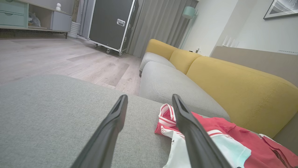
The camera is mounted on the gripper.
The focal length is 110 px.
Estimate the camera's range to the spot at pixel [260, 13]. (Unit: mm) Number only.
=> 1379
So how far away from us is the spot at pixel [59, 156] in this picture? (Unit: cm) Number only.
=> 16.6
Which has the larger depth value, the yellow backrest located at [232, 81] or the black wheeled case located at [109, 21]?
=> black wheeled case
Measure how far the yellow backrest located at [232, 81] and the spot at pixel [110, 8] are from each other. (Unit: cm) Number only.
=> 236.0
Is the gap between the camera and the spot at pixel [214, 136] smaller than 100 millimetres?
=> no
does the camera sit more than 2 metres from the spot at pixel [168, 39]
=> yes
